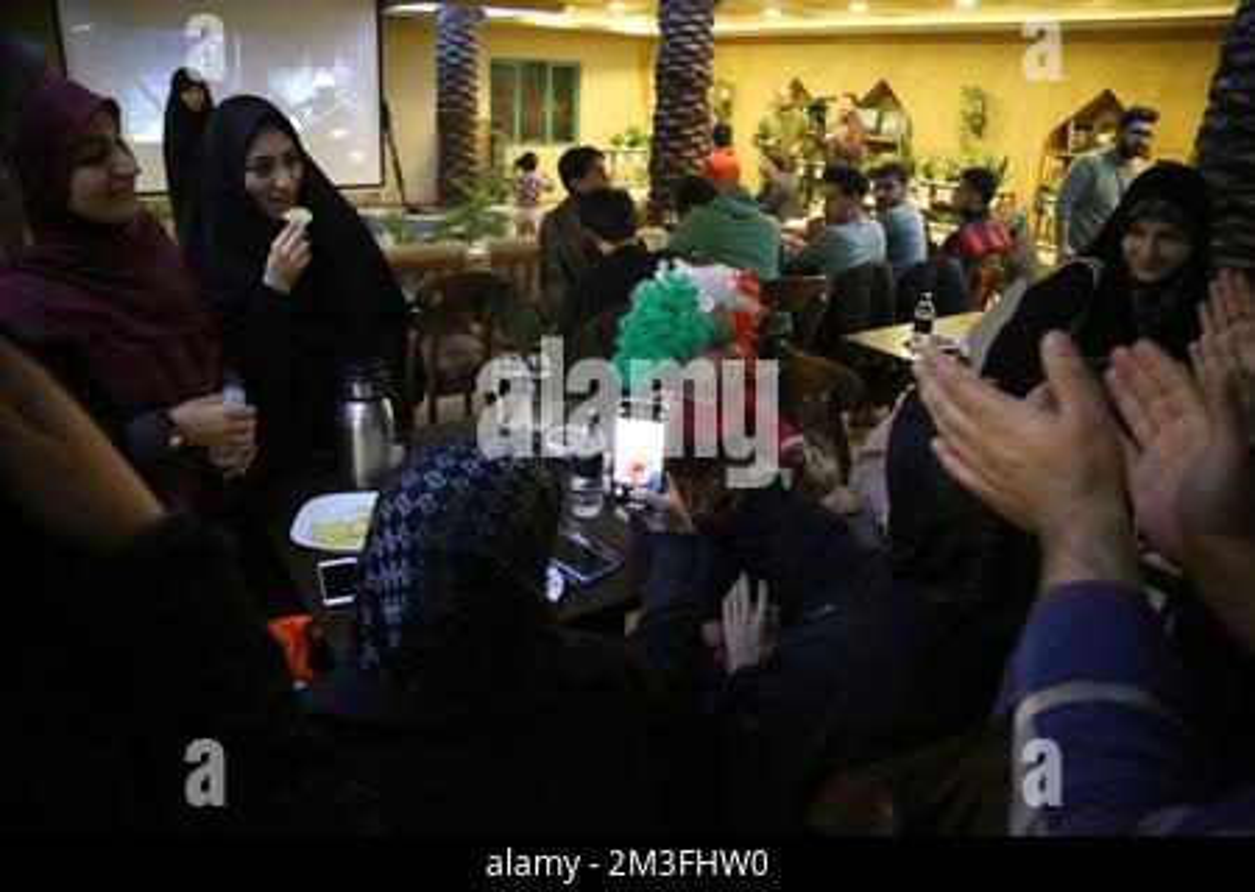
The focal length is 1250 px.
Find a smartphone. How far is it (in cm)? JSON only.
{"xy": [637, 452], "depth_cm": 254.2}
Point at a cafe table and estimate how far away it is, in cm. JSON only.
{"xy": [570, 609], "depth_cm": 216.5}
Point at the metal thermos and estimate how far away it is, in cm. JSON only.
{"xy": [363, 425], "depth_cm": 249.4}
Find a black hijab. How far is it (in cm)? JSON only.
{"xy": [316, 302], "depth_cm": 265.8}
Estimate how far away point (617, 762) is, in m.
1.64
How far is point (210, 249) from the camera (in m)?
2.61
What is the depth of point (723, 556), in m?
2.17
